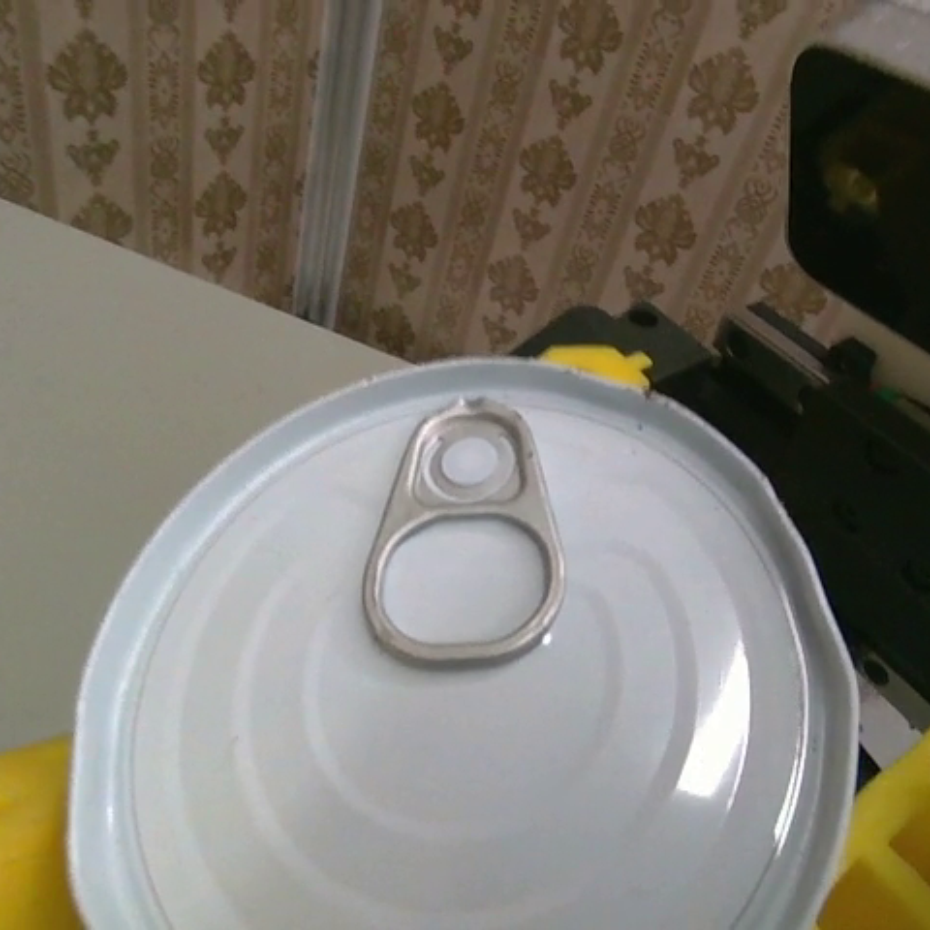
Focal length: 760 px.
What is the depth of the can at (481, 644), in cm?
7.5
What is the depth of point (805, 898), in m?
0.067
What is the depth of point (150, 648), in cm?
7.6
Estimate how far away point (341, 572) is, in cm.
8.1
